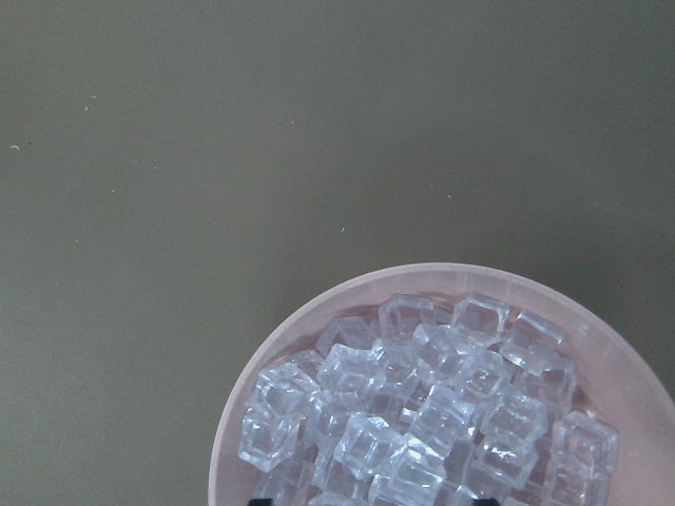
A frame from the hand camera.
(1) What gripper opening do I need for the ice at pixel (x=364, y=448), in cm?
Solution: ~2.4 cm
